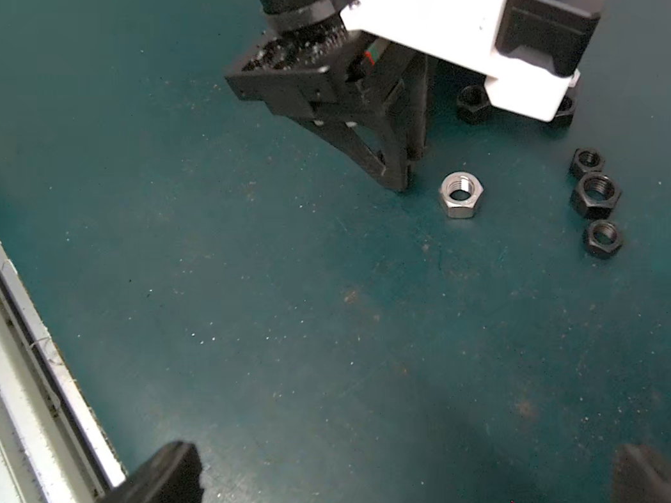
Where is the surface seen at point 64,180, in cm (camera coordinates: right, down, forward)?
(-18.8, -4.9, 33.3)

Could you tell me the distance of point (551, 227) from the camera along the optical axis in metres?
0.24

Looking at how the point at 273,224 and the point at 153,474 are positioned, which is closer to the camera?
the point at 153,474

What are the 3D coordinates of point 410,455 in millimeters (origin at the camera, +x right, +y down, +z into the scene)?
(36, 87, 202)

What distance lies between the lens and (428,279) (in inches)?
9.44

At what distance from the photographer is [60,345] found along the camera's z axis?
27.0 centimetres

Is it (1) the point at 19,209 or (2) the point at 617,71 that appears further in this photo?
(1) the point at 19,209

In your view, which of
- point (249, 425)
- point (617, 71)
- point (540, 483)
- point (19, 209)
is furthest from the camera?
point (19, 209)

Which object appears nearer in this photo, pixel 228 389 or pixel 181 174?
pixel 228 389

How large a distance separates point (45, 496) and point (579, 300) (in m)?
0.28

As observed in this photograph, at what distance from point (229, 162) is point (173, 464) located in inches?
9.56

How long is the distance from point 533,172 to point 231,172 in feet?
0.66

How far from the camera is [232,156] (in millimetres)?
313

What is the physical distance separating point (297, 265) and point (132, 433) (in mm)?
112

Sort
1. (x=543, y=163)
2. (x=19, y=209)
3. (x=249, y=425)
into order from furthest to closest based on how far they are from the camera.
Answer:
(x=19, y=209), (x=543, y=163), (x=249, y=425)

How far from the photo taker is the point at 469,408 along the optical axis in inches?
8.06

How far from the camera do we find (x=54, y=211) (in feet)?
1.05

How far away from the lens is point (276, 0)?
19.3 centimetres

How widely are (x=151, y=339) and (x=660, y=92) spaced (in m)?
0.36

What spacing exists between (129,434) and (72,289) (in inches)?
3.87

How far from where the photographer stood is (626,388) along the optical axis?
7.56 inches

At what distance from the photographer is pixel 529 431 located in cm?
19.4

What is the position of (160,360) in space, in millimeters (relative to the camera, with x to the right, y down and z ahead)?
(-92, 53, 252)
